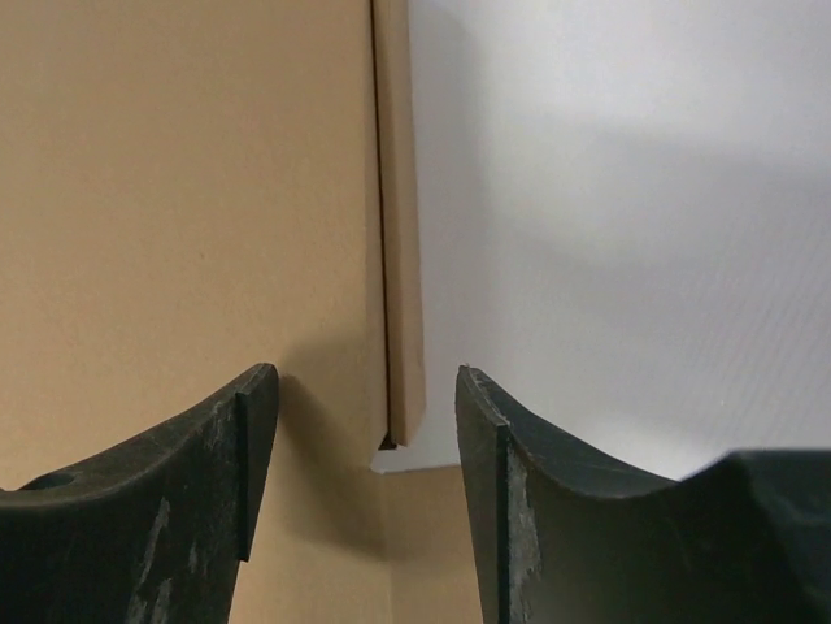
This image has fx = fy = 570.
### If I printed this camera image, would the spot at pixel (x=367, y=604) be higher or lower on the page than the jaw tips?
lower

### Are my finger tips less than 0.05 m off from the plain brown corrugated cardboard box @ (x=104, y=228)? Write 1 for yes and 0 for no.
0

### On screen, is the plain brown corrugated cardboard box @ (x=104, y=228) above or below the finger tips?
above

